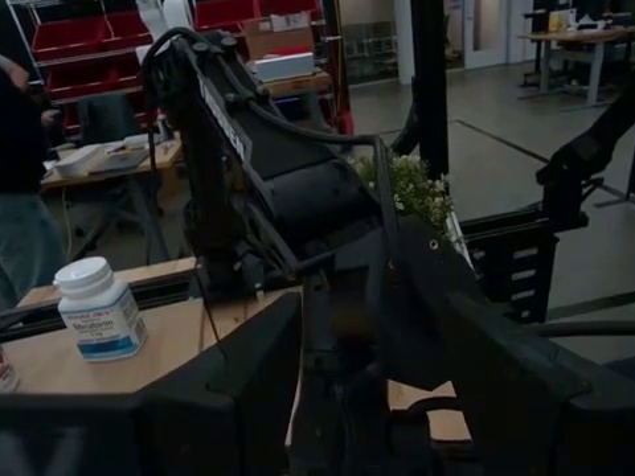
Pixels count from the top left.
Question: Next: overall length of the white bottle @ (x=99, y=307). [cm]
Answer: 9.0 cm

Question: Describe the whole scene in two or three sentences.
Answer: A black robot arm stands in the middle of a dim indoor workspace, with a white pill bottle on a wooden surface to its left. Behind it are a leafy plant, desks and a rack of red bins. Part of a person is visible at the left edge.

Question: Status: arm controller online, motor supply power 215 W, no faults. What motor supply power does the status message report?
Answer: 215 W

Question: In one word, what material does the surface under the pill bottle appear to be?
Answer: Wood

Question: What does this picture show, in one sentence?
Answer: It shows a black robot arm over a wooden work surface in a workshop-like room, seen from a camera with dark gripper fingers in the foreground.

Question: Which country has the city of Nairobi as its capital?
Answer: Nairobi is the capital of Kenya.

